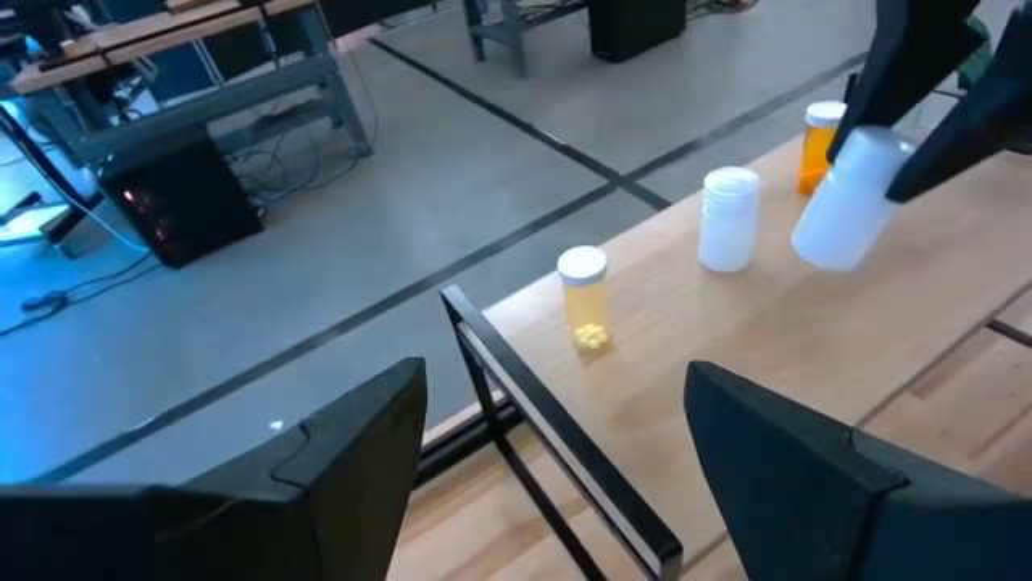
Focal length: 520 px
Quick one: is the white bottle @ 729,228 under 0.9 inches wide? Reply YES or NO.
NO
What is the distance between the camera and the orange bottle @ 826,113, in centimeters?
35.2 centimeters
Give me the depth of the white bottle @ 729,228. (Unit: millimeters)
322 millimeters
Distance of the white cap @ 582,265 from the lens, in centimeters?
28.0 centimeters
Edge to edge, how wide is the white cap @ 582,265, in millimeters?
26 millimeters
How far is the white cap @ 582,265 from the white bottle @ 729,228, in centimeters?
10.8 centimeters
